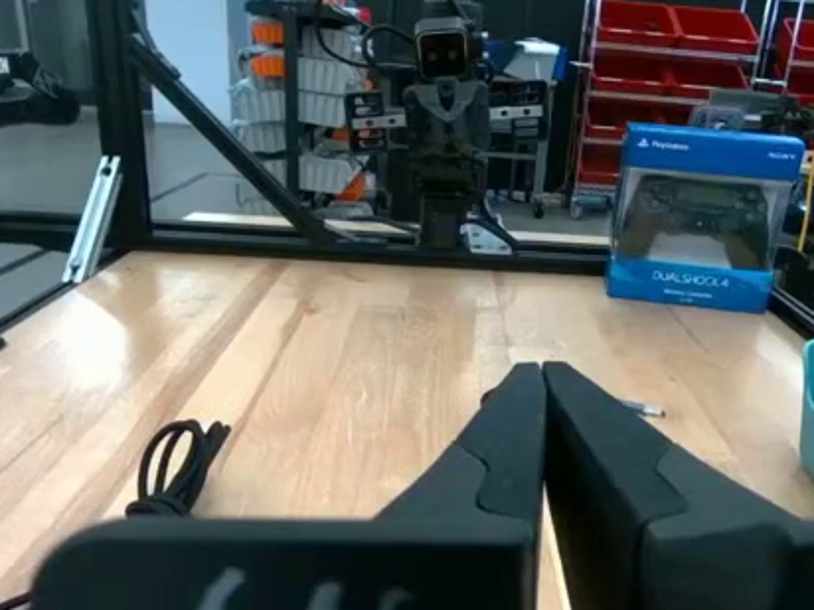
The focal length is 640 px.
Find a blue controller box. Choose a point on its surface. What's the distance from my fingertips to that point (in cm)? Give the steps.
Where the fingertips would meet: at (535, 387), depth ≈ 10.9 cm
Blue controller box: at (706, 176), depth ≈ 63.5 cm
Forward = object depth - fingertip depth = 63.5 - 10.9 = 52.6 cm
Right of the fingertips ≈ 22.0 cm
Down from the fingertips ≈ -11.9 cm
Distance = √(forward² + right² + down²) = √(52.6² + 22.0² + (-11.9)²) = 58.2 cm
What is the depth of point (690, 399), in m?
0.490
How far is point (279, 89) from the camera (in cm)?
239.1
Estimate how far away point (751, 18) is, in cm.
385.3
